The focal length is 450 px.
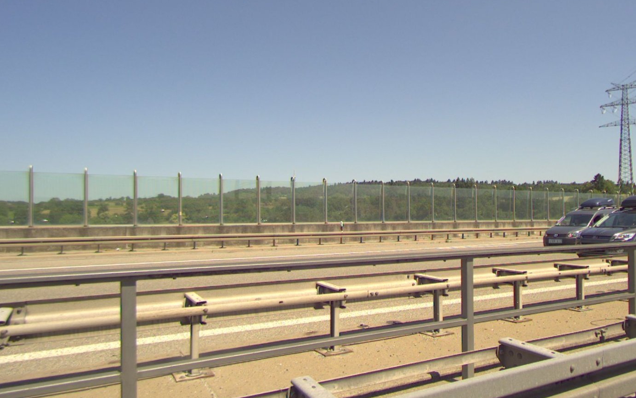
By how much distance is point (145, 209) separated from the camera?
72.5ft

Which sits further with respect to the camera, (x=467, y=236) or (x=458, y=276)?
(x=467, y=236)

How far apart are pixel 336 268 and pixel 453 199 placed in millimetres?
20261

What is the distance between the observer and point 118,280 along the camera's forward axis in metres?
10.7

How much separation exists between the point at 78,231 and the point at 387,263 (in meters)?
14.5

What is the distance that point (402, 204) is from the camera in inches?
1138

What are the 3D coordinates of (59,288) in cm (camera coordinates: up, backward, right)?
(-177, -965, -526)

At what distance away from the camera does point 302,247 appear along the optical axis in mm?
21916

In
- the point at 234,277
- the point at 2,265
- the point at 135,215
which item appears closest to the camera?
the point at 234,277

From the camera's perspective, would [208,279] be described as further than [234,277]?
No

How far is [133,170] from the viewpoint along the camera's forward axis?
2183cm

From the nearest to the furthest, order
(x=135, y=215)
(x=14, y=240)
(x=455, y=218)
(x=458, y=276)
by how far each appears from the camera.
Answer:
(x=458, y=276) → (x=14, y=240) → (x=135, y=215) → (x=455, y=218)

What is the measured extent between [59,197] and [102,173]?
6.32 ft

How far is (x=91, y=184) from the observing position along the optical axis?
21.0 meters

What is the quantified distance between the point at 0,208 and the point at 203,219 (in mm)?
8160

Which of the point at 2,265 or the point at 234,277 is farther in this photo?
the point at 2,265

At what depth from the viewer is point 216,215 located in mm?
23409

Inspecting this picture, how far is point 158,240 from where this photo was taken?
72.5 ft

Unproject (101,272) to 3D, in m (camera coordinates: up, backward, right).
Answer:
(-1.89, -12.58, -5.78)

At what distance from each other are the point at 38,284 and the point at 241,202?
154ft

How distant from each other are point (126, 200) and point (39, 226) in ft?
11.4

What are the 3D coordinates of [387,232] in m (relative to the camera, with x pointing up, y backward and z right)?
(-2.02, -27.94, 4.37)

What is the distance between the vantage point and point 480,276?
523cm
